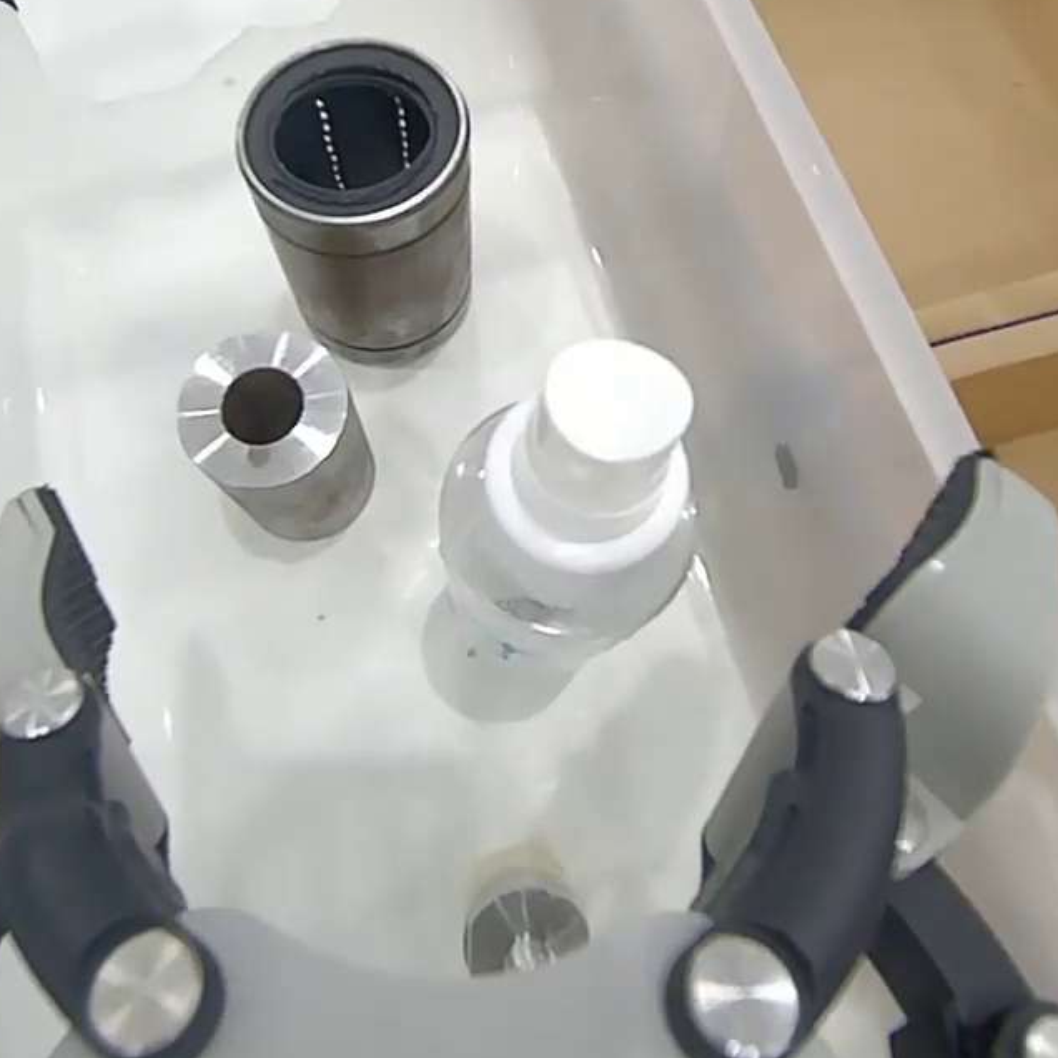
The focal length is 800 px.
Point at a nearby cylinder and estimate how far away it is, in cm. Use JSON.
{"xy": [271, 435], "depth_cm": 16.9}
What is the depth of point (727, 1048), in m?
0.053
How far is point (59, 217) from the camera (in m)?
0.240
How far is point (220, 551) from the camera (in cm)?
21.1
